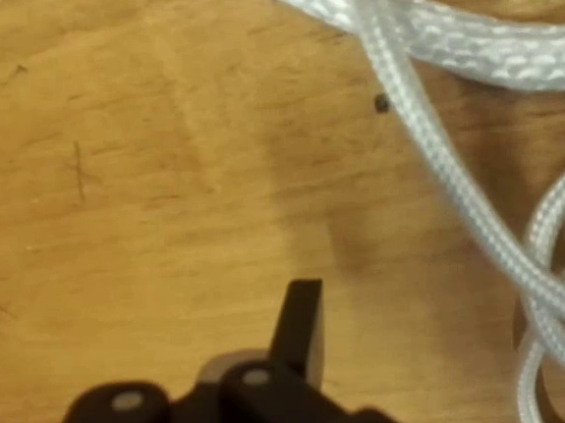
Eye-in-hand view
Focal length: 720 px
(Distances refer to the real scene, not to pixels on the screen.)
- est. distance the spot at pixel [314, 36] to the spot at pixel [156, 261]: 84mm
- camera depth of the spot at pixel [383, 343]: 194mm
- camera distance difference the spot at pixel [156, 261] vs the spot at pixel [314, 36]: 46mm
- estimated depth of the spot at pixel [457, 54]: 145mm
- point-to-point distance the spot at pixel [13, 17]–the spot at pixel [286, 20]: 76mm
